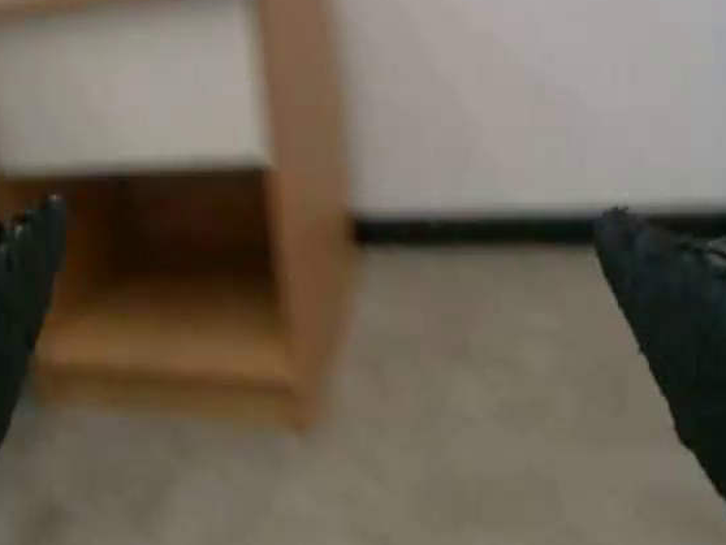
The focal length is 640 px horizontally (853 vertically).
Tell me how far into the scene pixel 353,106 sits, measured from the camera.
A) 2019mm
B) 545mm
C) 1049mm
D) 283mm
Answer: C
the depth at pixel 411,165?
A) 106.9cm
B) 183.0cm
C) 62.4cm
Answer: A
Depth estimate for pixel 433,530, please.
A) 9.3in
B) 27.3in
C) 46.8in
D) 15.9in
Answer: B
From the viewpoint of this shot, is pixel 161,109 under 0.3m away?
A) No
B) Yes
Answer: A
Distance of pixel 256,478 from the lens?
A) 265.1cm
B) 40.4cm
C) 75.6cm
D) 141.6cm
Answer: C
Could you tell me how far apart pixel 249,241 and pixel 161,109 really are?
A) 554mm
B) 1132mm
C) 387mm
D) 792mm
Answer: C
